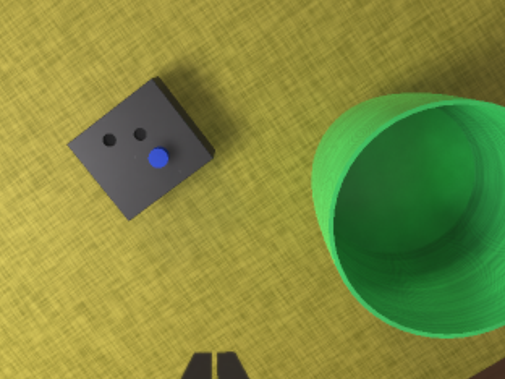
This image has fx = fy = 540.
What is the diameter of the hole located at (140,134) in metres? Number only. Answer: 0.008
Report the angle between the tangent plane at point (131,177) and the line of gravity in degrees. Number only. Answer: 90
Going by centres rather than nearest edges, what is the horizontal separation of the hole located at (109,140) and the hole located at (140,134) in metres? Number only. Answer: 0.020
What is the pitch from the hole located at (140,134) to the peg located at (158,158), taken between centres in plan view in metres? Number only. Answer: 0.019
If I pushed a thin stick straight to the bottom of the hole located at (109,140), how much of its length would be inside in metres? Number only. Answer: 0.008
